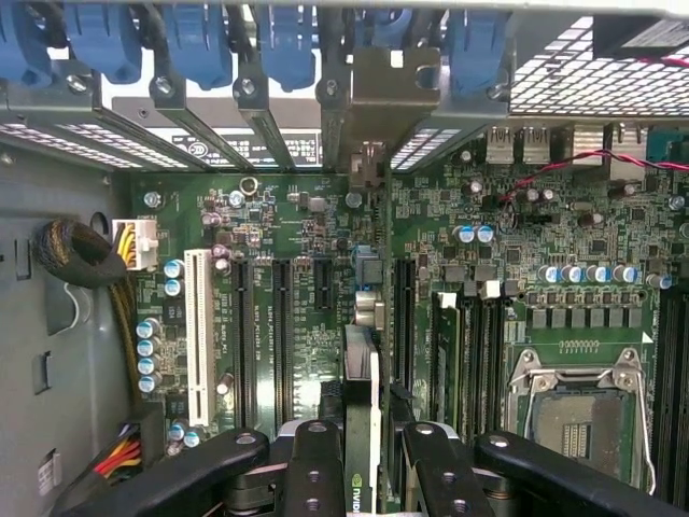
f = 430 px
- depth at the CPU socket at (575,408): 22.5 cm
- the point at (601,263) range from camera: 22.2 cm
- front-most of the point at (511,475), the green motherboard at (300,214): the point at (511,475)
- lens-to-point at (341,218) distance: 21.4 cm
